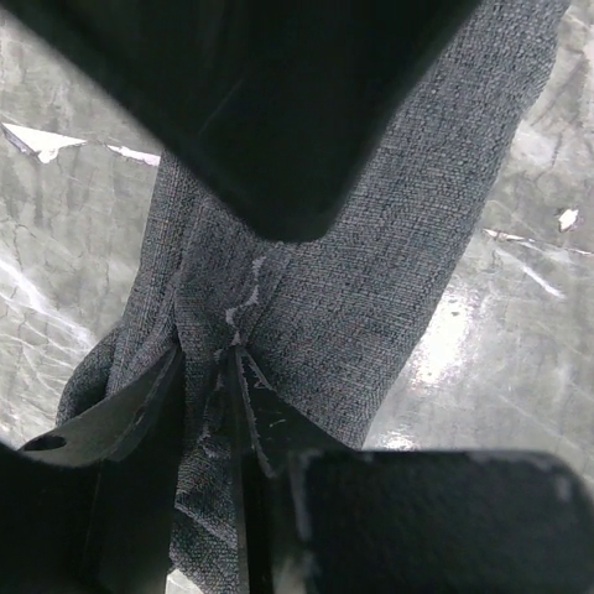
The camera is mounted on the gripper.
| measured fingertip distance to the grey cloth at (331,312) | 41 millimeters |
